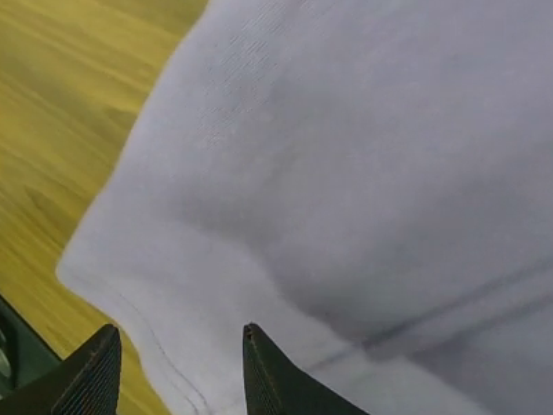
Input: Ignoring left-right and up-down, how far ahead of the fingers along the tool axis is the cloth located at (379,162)?
Output: around 21 mm
Input: For this frame, decide whether the end effector is aligned with the cloth located at (379,162) to within 32 mm.
Output: no
